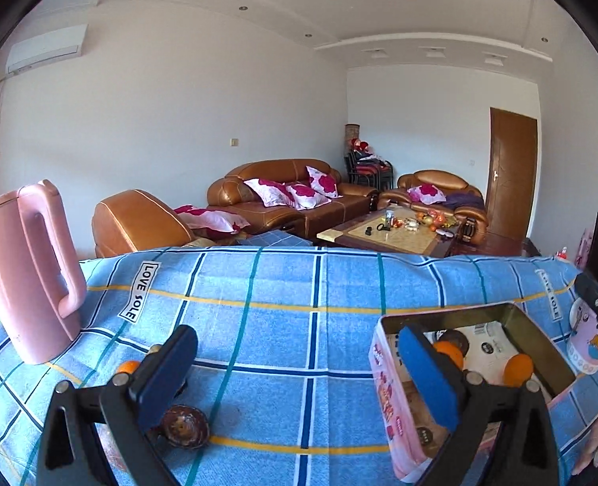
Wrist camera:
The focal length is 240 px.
Input: Looking at this photo, what's the depth of pixel (170, 216) (meters)?
Output: ~0.9 metres
Input: If I'm looking through this camera, how far away is pixel (217, 55) (meters)?
Output: ~2.0 metres
Input: Along the viewing direction, how far away is pixel (260, 342) (meters)?
Output: ~0.2 metres
